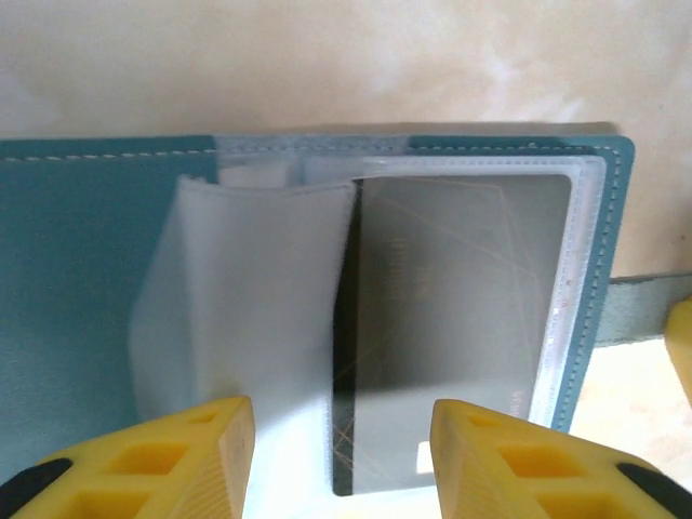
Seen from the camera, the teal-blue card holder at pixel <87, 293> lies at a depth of 3.6 inches.
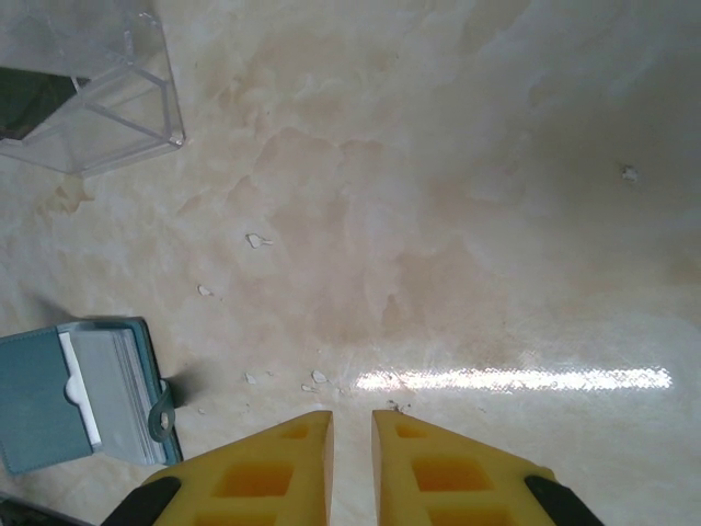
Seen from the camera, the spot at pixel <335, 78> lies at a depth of 6.6 inches.
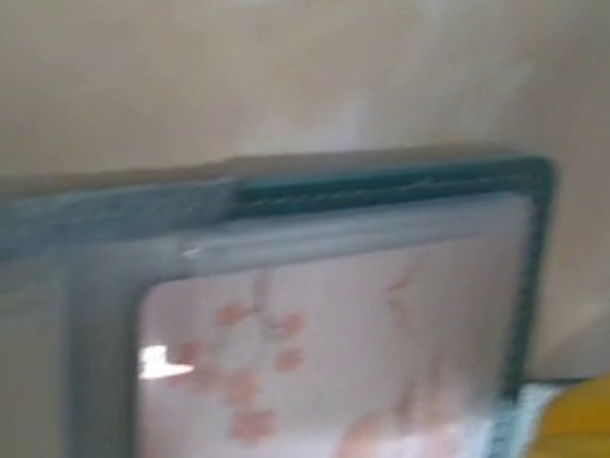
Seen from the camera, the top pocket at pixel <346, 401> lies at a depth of 4.9 inches.
